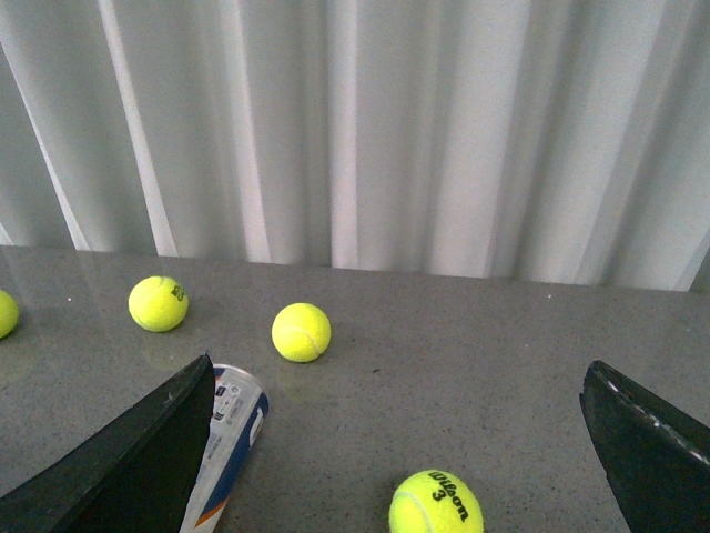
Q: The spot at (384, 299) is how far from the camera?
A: Approximately 0.642 meters
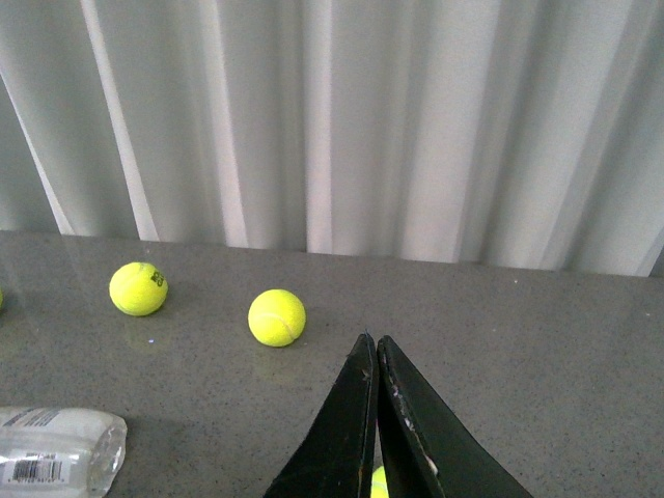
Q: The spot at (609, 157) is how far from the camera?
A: Approximately 0.610 meters
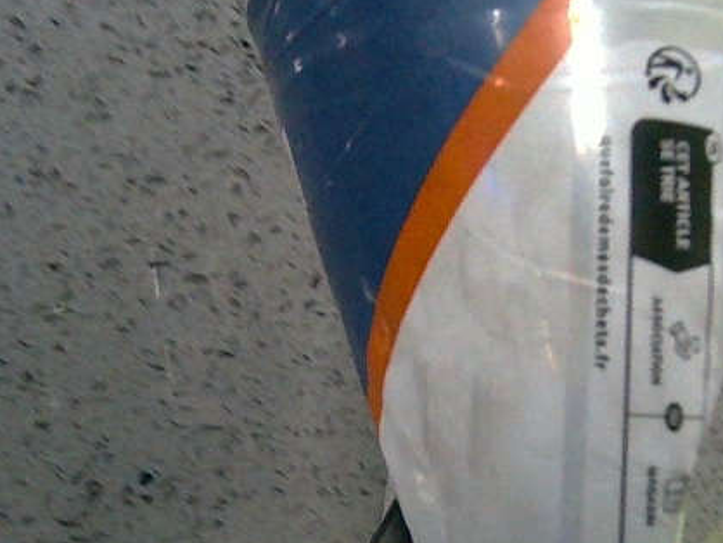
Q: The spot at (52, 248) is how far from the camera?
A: Approximately 0.133 meters
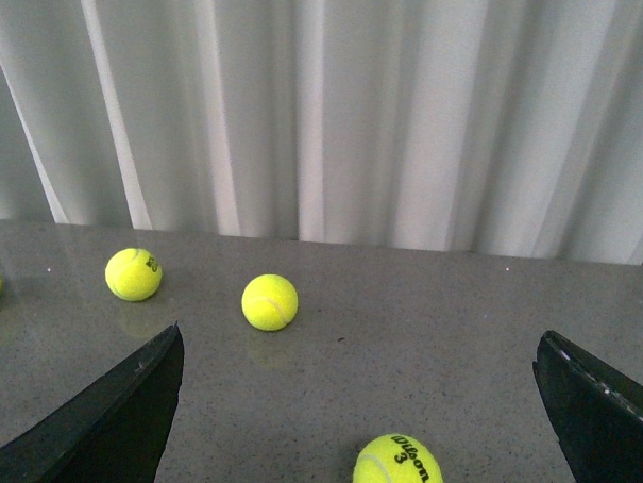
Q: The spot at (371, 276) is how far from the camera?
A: Approximately 0.634 meters
